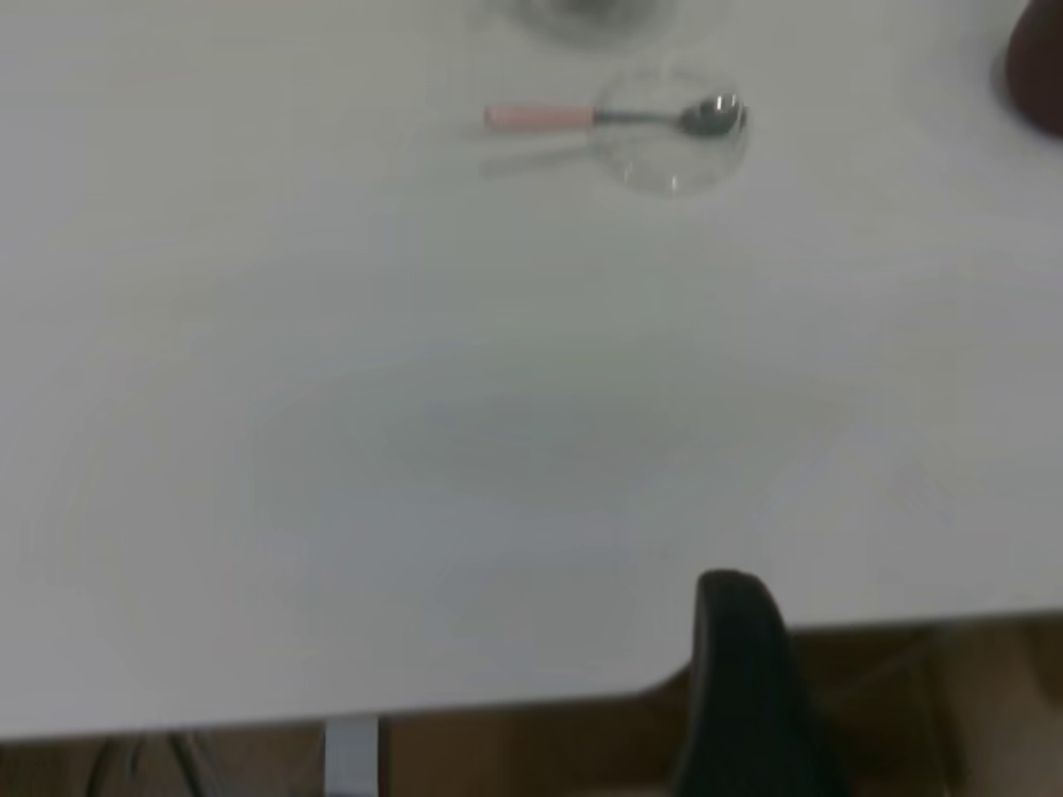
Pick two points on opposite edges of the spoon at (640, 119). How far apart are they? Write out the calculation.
Real size ≈ 13.9 cm
Endpoints: (491, 128), (743, 114)
Size in the image = sqrt((743 - 491)^2 + (128 - 114)^2) = 252 px
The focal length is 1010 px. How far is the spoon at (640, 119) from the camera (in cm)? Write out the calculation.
Depth = focal length * real size / size in the image = 1010 * 13.9 / 252 = 55.7 cm
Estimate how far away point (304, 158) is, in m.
0.565
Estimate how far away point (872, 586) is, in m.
0.464
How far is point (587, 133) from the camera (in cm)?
56.6
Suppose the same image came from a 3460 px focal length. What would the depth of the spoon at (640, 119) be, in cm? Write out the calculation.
Depth = focal length * real size / size in the image = 3460 * 13.9 / 252 = 190.8 cm
